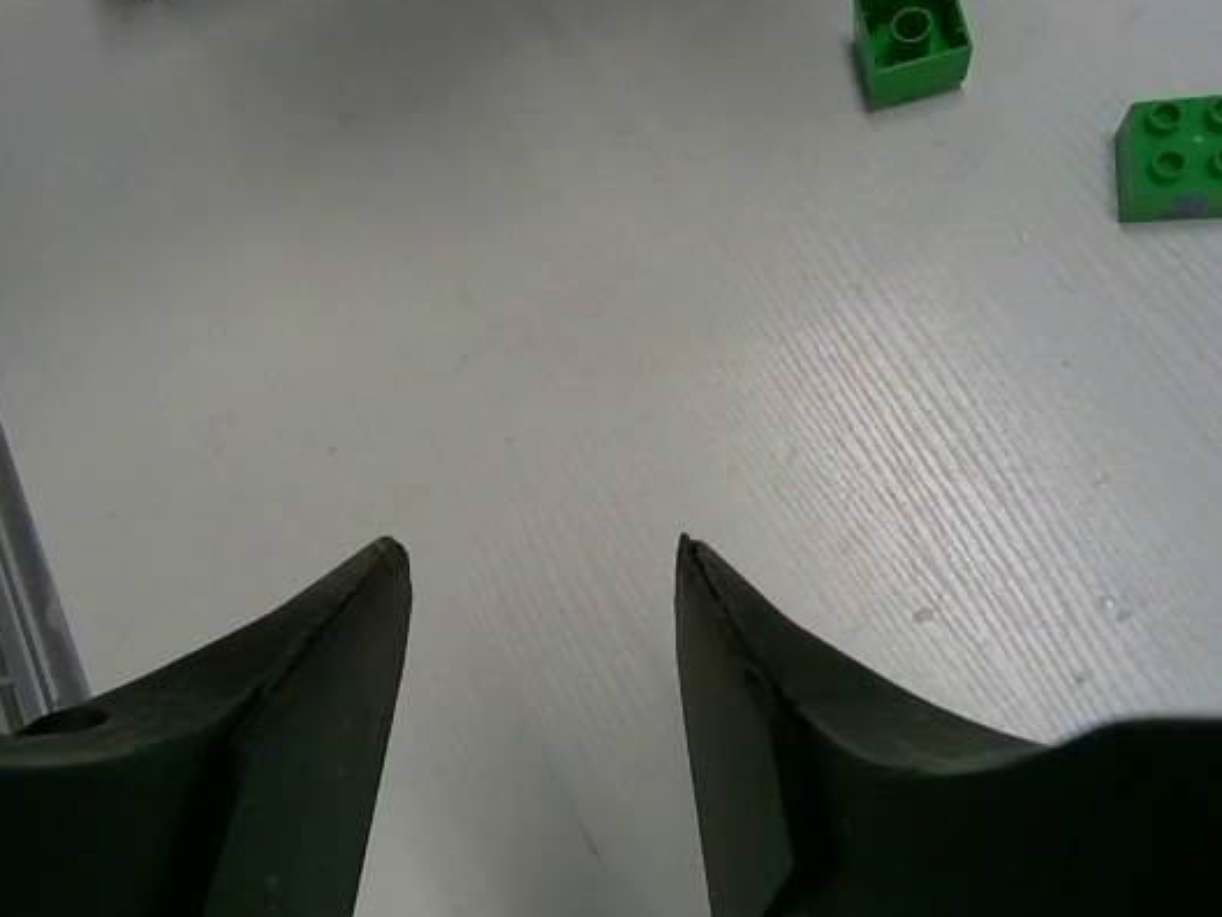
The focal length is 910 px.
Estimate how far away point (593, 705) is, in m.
0.303
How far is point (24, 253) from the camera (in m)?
0.417
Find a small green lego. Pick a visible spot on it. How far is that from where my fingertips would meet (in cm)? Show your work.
Where the fingertips would meet: at (540, 561), depth ~ 14.9 cm
Small green lego: at (1183, 151), depth ~ 26.8 cm
Forward = object depth - fingertip depth = 26.8 - 14.9 = 11.9 cm
Right of the fingertips ~ 18.7 cm
Down from the fingertips ~ -10.9 cm
Distance = sqrt(forward**2 + right**2 + down**2) = sqrt(11.9**2 + 18.7**2 + (-10.9)**2) = 24.7 cm
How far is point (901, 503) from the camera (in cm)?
29.0
